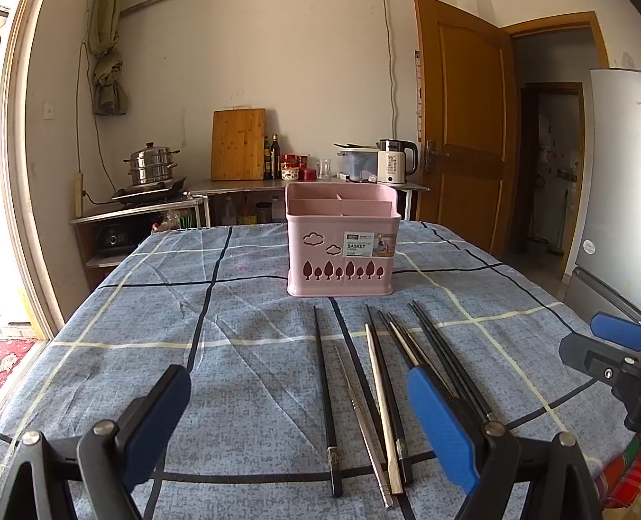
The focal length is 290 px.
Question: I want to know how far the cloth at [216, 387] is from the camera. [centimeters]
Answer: ~22 cm

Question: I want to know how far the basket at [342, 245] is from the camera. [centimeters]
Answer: ~37 cm

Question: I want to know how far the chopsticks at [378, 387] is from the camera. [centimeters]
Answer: ~23 cm

